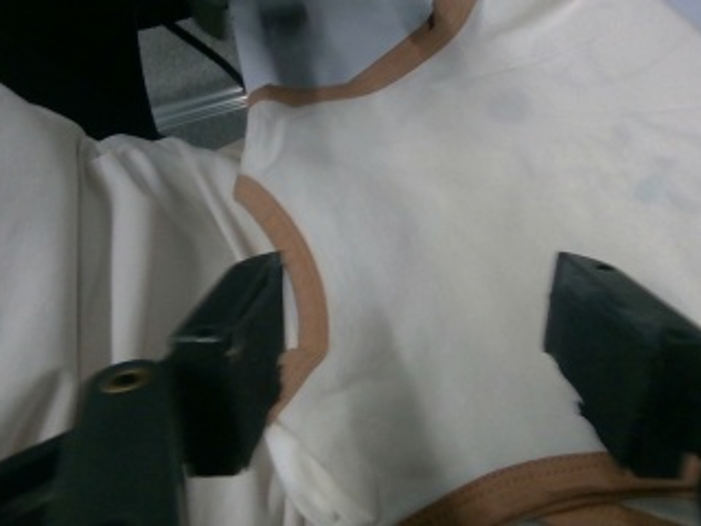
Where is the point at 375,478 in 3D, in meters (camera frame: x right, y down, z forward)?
(0.008, 0.064, 0.142)

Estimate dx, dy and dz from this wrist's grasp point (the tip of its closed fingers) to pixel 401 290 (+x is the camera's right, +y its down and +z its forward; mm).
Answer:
(6, 4, 63)

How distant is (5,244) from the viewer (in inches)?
6.99

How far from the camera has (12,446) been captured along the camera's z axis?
15.0 cm

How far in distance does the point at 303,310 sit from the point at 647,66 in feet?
0.655

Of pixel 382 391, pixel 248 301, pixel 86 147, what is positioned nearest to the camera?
pixel 248 301

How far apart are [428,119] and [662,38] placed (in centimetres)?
12.7

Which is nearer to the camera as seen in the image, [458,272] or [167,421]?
[167,421]

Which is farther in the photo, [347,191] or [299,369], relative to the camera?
[347,191]

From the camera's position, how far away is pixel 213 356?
0.069m

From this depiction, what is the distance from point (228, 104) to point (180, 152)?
0.996 metres

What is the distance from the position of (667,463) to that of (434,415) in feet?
0.276

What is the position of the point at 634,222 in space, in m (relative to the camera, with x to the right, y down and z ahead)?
(0.108, -0.015, 0.177)

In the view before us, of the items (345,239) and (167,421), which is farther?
(345,239)

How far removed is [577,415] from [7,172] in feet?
0.749

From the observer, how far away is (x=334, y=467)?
0.145m

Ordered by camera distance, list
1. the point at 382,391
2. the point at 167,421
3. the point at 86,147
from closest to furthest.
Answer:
the point at 167,421, the point at 382,391, the point at 86,147

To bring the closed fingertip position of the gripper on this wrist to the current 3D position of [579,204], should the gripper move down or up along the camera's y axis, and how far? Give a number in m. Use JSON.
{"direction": "up", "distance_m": 0.029}

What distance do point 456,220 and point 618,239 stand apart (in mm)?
61

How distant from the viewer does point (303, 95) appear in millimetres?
253

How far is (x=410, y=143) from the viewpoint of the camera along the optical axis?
0.219 m

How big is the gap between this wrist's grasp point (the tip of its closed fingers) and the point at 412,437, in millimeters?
60

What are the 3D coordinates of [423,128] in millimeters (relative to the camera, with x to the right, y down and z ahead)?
(35, -63, 223)

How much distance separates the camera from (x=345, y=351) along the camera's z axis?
16.5 centimetres

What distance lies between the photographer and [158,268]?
0.203 m

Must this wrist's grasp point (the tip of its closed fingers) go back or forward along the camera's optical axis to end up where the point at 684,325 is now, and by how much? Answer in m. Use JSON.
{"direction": "back", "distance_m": 0.043}

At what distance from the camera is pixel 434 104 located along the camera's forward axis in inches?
9.10
